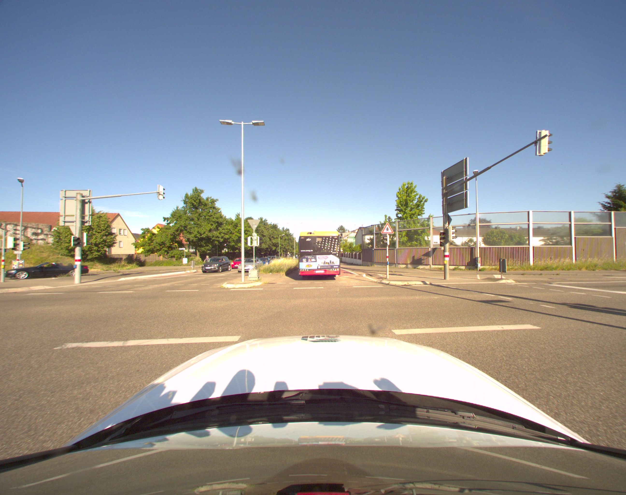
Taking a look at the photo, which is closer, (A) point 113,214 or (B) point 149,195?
(B) point 149,195

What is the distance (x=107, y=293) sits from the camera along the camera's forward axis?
10.6m

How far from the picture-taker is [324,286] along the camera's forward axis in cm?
1216

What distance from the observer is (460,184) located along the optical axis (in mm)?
12845

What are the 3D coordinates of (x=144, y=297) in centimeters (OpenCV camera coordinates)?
(-696, 203, 944)

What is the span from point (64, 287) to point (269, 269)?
12252 millimetres

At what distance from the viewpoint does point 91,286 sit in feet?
46.0

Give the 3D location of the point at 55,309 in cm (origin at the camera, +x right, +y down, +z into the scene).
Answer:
(-819, 197, 733)

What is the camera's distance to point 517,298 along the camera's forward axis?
26.5 ft

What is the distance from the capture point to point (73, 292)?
11.1 metres

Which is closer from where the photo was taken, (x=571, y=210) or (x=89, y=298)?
(x=89, y=298)

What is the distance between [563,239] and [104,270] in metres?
47.6

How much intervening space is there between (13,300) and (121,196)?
7513 millimetres

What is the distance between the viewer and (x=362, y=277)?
1683 centimetres

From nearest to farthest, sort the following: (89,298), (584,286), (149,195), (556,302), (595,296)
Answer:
(556,302)
(595,296)
(89,298)
(584,286)
(149,195)

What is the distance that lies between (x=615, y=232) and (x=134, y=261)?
194 ft

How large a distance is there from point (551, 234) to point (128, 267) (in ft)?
155

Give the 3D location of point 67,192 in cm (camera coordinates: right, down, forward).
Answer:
(-1600, -339, 1503)

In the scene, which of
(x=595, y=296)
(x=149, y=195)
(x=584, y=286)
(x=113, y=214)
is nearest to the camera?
(x=595, y=296)

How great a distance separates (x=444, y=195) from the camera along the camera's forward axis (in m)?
14.3

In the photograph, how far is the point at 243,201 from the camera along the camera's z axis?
501 inches

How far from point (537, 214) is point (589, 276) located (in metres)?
7.27

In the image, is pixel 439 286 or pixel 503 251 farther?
pixel 503 251
